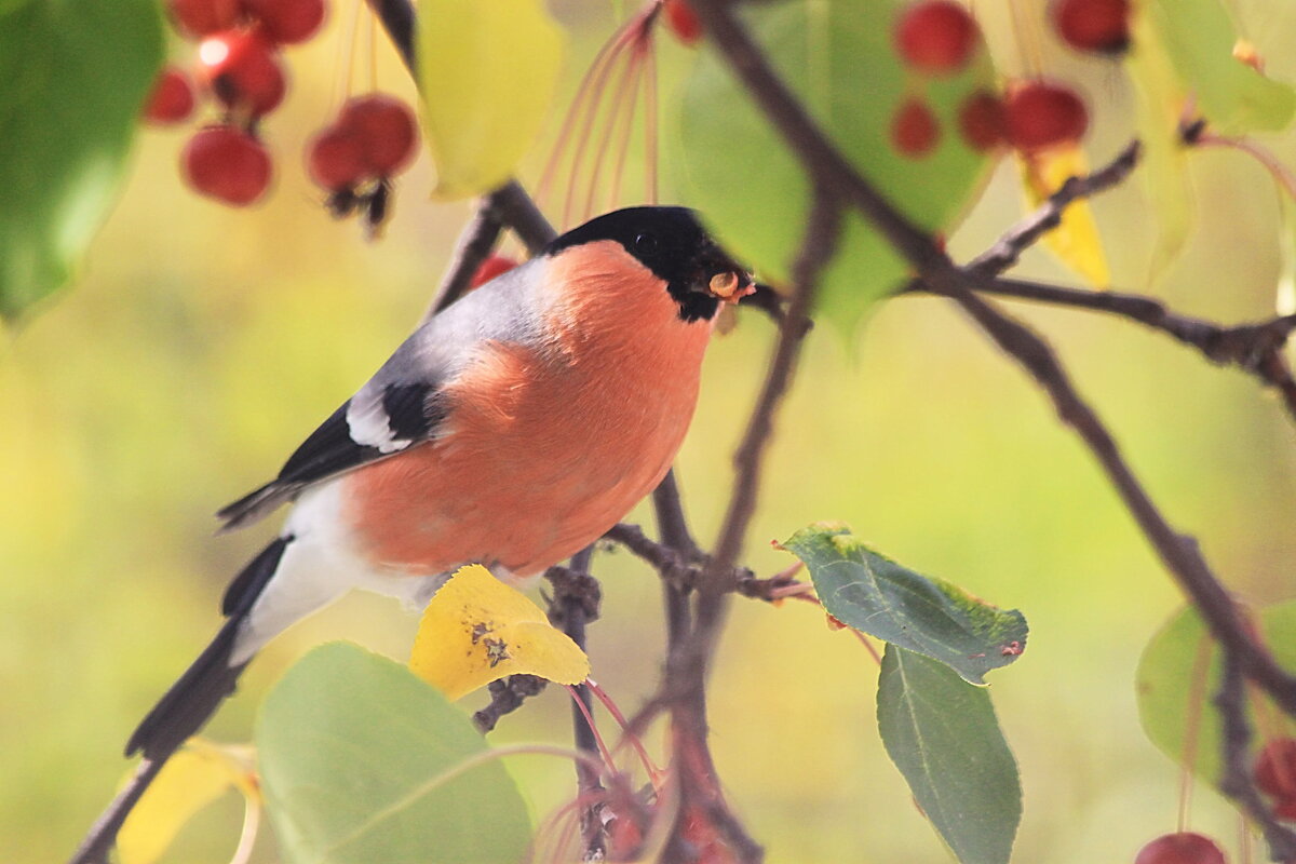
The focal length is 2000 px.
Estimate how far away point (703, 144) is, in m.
0.274
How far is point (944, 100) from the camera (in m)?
0.271
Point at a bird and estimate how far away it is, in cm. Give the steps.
Position in the image: (478, 440)
Edges: (125, 751), (721, 253)
Span in pixels = √((721 - 125)² + (751 - 253)²) = 777 px
Physical span ≈ 16.9 cm
Distance = focal length · physical span / span in pixels = 2000 · 16.9 / 777 = 43.5 cm
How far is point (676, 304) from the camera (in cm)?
43.3
